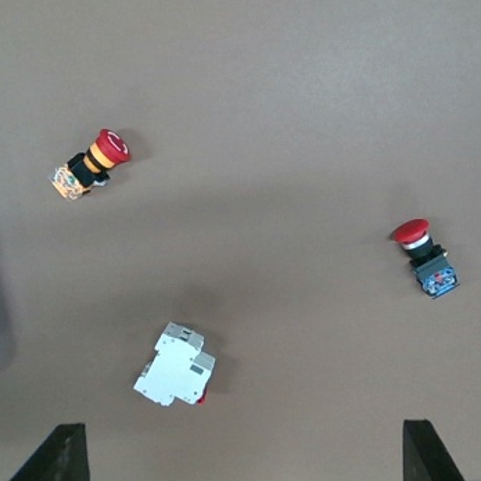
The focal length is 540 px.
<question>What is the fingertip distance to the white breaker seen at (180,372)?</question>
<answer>About 42.3 cm</answer>
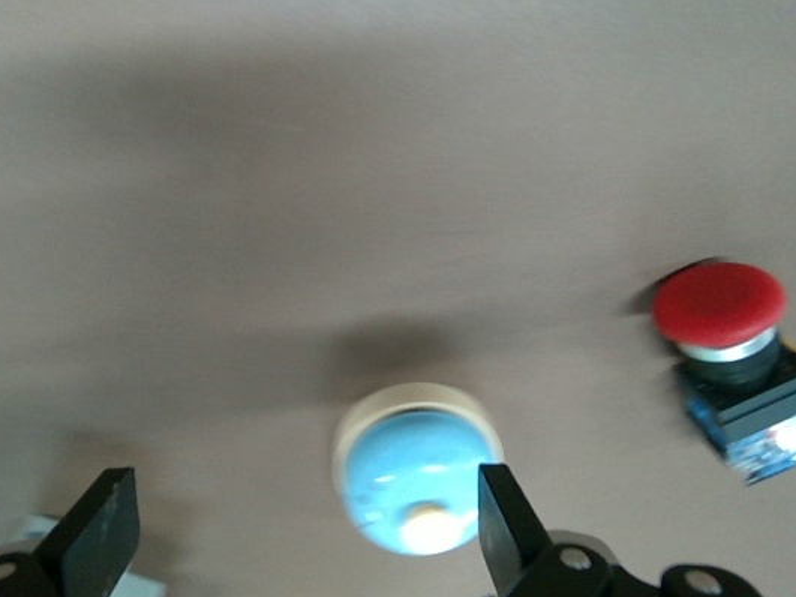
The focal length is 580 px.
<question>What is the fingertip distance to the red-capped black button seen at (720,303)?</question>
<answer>About 14.2 cm</answer>
